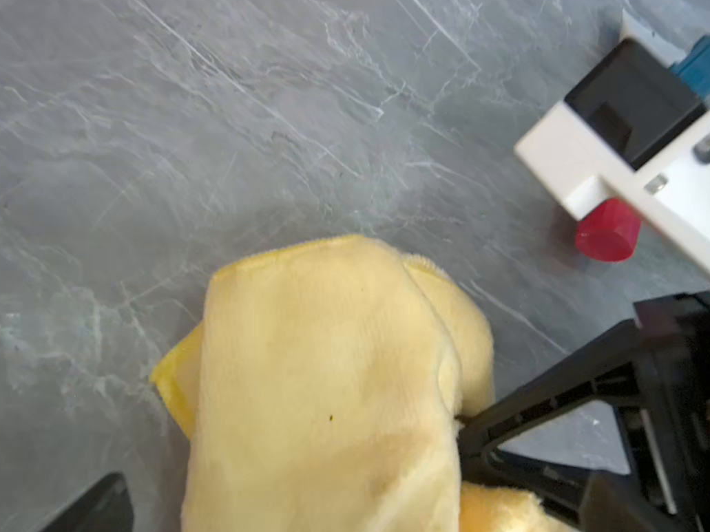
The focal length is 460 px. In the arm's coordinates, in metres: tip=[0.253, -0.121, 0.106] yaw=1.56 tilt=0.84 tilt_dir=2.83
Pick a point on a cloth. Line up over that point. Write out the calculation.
Cloth: at (324, 439)
Where the gripper would land: (311, 465)
Offset right in the image: about 0.004 m
Offset up in the image: about 0.007 m
Image right, in the arm's axes = (cos(yaw), sin(yaw)) = (cos(1.56), sin(1.56)) = (0.011, 1.000)
Image up, in the arm's axes = (-sin(yaw), cos(yaw)) = (-1.000, 0.011)
Move = offset right * image right + offset up * image up = 0.004 * (0.011, 1.000) + 0.007 * (-1.000, 0.011) = (-0.007, 0.004) m
Target = tip + move = (0.253, -0.121) + (-0.007, 0.004) = (0.246, -0.117) m
Length of the move = sqrt((-0.007)^2 + 0.004^2) = 0.008 m
Already lined up (within 0.02 m)? 0.008 < 0.02, so yes
